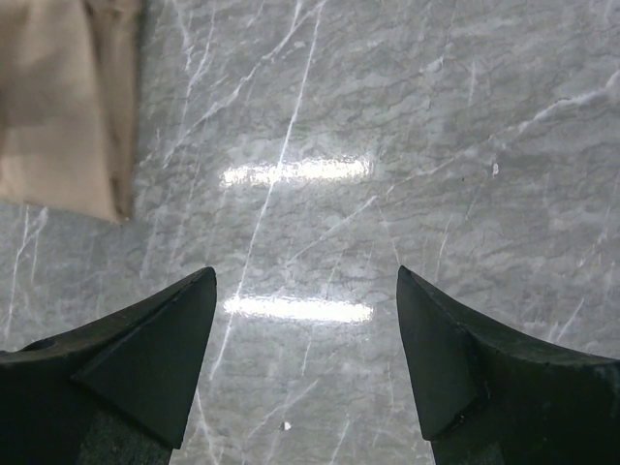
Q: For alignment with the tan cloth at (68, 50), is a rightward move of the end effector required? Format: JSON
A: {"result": false}
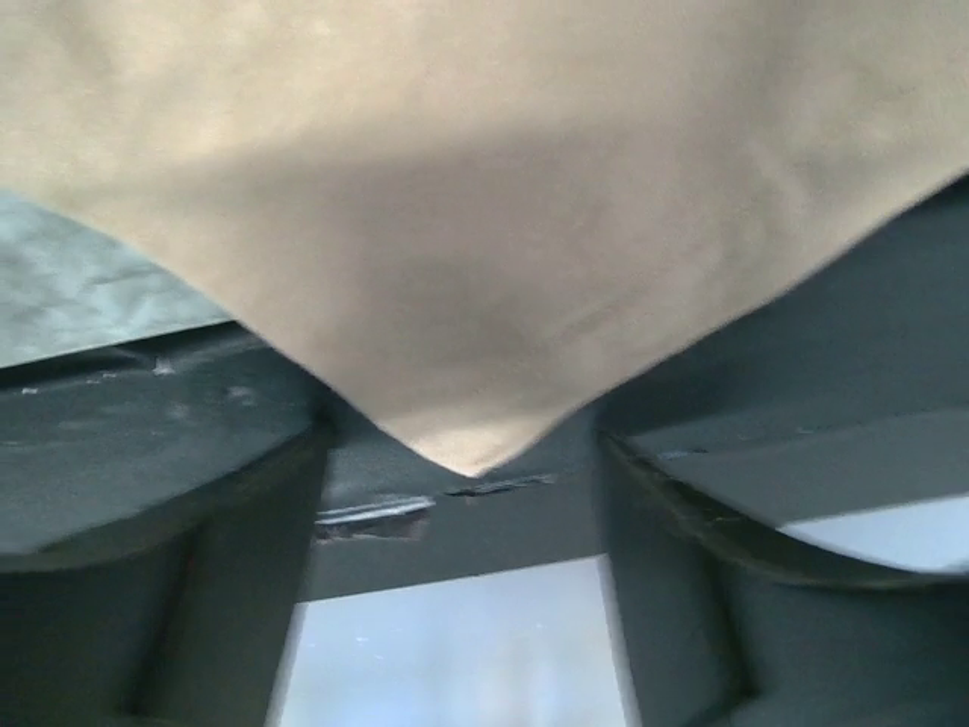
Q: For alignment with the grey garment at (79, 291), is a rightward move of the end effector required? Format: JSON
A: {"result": false}
